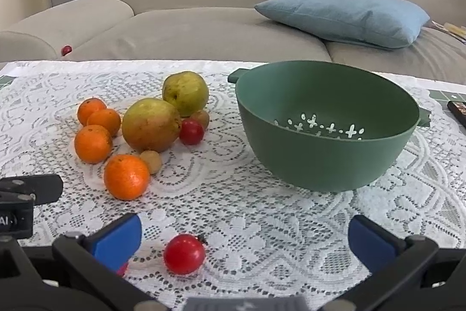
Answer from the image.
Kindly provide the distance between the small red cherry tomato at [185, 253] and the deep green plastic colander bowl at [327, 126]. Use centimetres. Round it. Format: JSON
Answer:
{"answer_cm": 27}
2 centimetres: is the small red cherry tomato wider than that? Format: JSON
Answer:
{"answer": true}
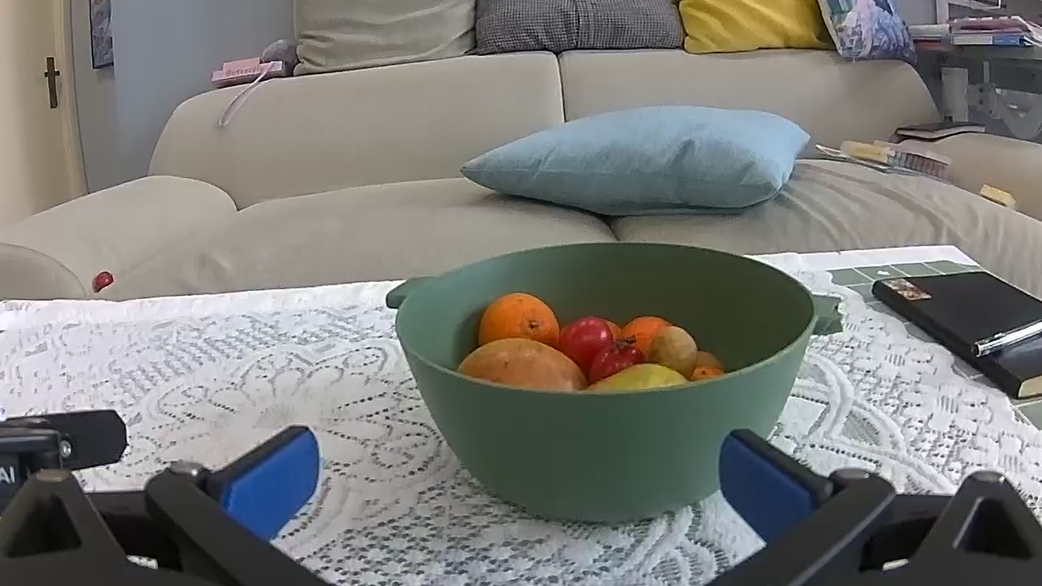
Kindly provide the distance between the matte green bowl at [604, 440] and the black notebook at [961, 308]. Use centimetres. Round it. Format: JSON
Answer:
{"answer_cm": 38}
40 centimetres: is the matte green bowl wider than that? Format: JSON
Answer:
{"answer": false}
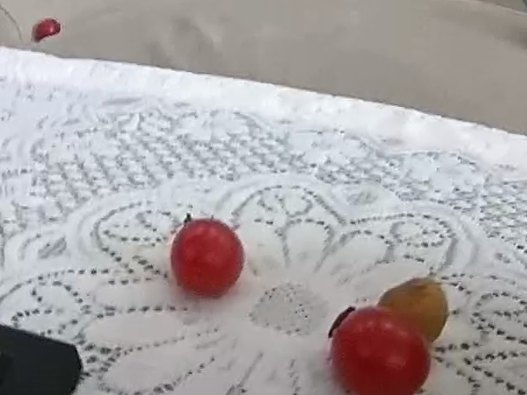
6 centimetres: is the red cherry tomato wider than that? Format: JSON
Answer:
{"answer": false}
